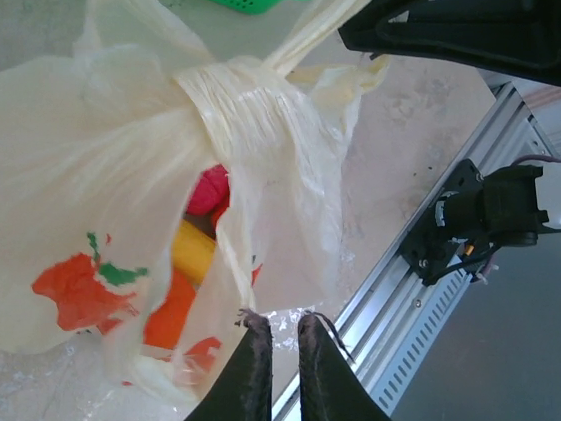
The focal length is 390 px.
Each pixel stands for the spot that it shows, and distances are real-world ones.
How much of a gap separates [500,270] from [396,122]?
10.89 inches

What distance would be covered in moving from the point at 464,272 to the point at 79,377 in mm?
483

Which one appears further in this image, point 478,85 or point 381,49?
point 478,85

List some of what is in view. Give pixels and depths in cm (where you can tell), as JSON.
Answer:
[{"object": "metal base rail", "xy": [433, 303], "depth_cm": 51.1}, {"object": "knot", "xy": [233, 98]}]

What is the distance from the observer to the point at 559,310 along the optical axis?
634 millimetres

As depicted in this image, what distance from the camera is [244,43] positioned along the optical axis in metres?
0.437

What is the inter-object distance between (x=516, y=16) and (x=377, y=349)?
41.2cm

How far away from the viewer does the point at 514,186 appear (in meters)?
0.419

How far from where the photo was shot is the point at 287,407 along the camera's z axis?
0.399m

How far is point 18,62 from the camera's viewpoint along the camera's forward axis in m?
0.330

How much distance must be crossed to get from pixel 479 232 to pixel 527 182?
3.58 inches

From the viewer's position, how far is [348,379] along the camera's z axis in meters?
0.068

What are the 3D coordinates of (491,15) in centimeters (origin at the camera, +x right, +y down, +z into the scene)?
(6.6, -6.1, 11.9)

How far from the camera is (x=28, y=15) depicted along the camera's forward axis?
33.9 centimetres

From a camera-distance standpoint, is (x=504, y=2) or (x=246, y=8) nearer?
(x=504, y=2)

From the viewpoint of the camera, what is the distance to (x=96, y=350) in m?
0.328

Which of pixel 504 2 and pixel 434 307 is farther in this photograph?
pixel 434 307

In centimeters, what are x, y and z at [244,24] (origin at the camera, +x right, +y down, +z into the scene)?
(-4.1, -21.4, 44.0)
